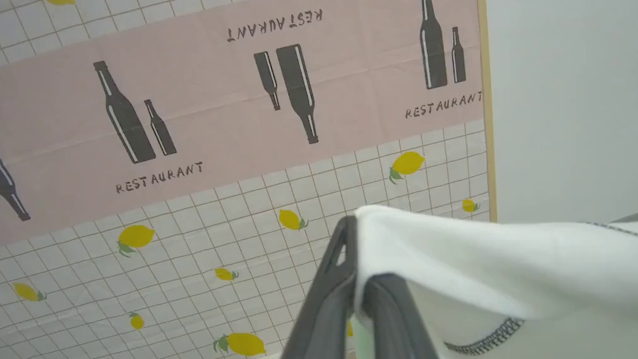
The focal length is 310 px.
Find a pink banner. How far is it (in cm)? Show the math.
Pixel: (299, 76)
Opposite edges: (180, 18), (224, 183)
Apparent span = sqrt((224 - 180)^2 + (183 - 18)^2) = 171 px
True span: about 29.9 cm
Depth = focal length * true span / apparent span = 310 * 29.9 / 171 = 54.2 cm
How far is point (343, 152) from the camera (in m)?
0.65
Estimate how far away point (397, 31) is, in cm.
59.0
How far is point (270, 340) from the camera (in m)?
0.80
